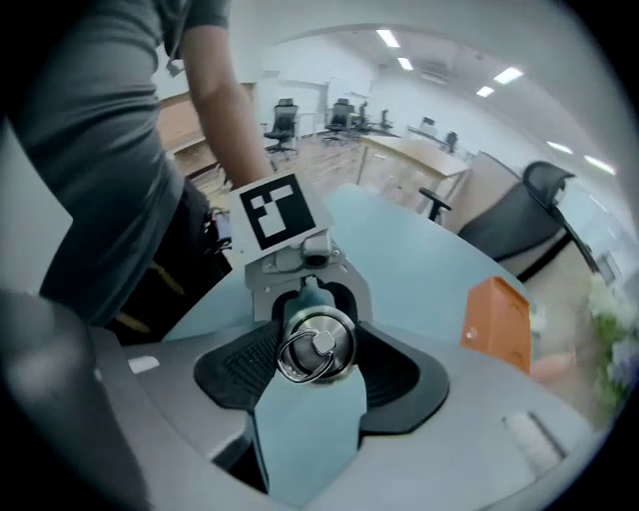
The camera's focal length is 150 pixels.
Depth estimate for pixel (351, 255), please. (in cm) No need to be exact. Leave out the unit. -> 30
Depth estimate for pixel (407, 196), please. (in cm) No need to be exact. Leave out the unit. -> 210
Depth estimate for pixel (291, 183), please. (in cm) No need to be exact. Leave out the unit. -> 12
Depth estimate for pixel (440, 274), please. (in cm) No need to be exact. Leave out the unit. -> 28
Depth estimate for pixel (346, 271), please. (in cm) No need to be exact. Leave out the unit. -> 15
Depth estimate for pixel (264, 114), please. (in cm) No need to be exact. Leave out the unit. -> 233
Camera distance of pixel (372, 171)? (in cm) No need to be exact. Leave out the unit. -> 256
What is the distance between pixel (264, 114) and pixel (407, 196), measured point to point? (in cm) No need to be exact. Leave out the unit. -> 318
